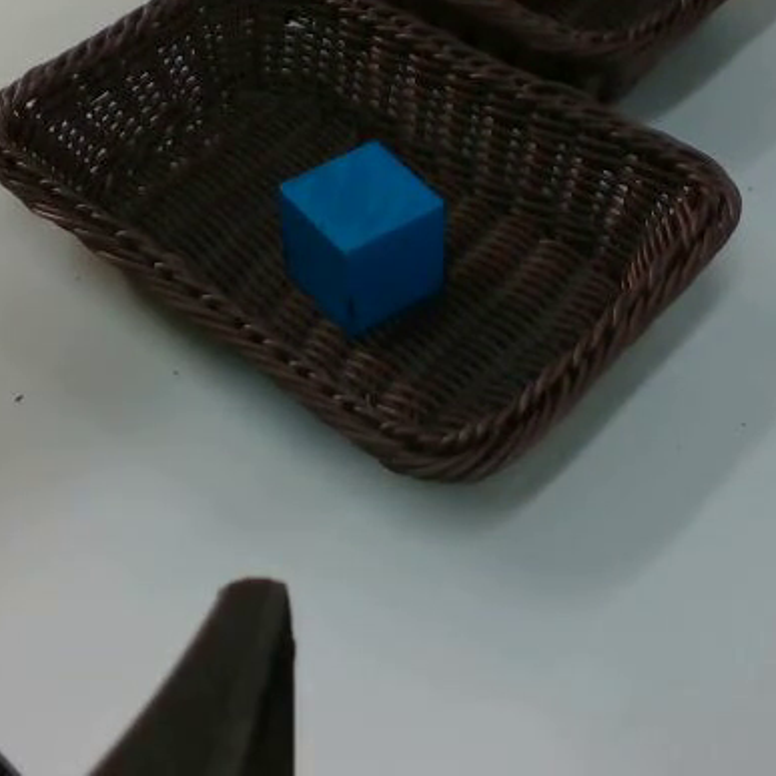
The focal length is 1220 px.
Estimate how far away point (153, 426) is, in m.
0.495
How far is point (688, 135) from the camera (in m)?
0.601
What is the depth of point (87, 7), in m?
0.698
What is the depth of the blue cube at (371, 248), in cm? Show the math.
Actual size ≈ 6.9 cm
Edges: (325, 163), (404, 309)
Apparent size = √((404 - 325)² + (309 - 163)²) = 166 px
Depth = focal length × actual size / apparent size = 1220 × 6.9 / 166 = 50.7 cm
